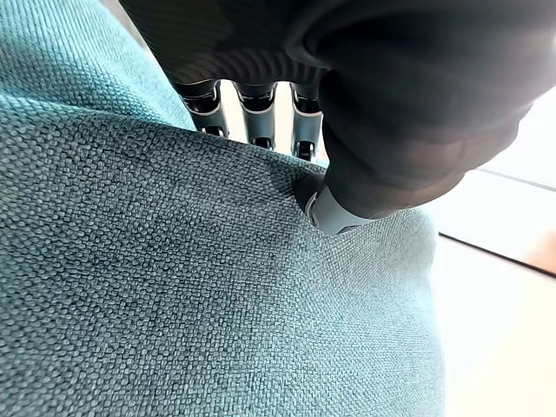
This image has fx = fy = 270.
- Measured from the camera, is pixel (114, 324) farther than pixel (292, 176)? Return a boolean.
- false
- How far would I have to move to get from pixel (62, 206) to pixel (292, 176) in a straight line? Round it.
- 8 cm
- Distance of pixel (105, 351) from the lens? Round it.
- 8 cm
- Looking at this photo, would you say pixel (244, 187) is nearer to the camera than pixel (24, 178)? Return a boolean.
- false
- Estimate the true distance between pixel (114, 324) and pixel (244, 187). Round it.
- 6 cm
- depth of pixel (62, 206)
Round it.
- 8 cm
- How far from pixel (105, 351) is pixel (24, 178)? Round it.
- 5 cm
- Is the separation between pixel (223, 216) and the camera under 4 cm? Return a boolean.
- false
